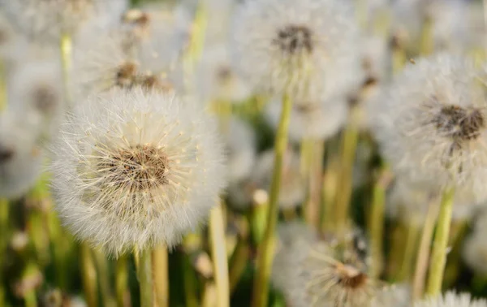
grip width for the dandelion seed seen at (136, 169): 45 millimetres
